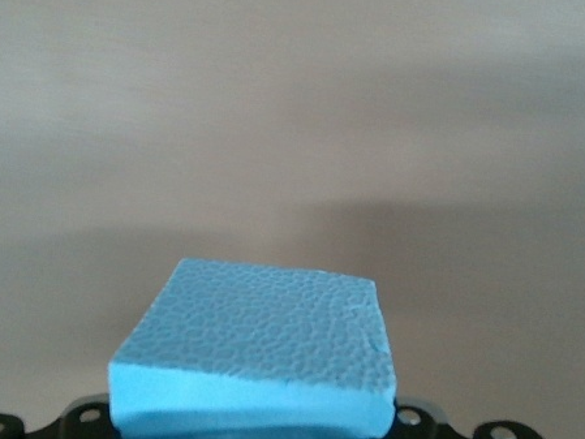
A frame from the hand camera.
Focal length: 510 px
<question>How far does the camera sit from the surface at x=502, y=287? Answer in inches.</question>
<answer>The depth is 10.3 in.</answer>
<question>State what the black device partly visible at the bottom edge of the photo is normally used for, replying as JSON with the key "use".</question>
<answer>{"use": "gripping objects"}</answer>
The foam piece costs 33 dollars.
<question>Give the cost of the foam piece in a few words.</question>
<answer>33 dollars</answer>
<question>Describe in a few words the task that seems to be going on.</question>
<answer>Handling a blue block</answer>
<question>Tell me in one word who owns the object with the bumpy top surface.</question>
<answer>Unknown</answer>
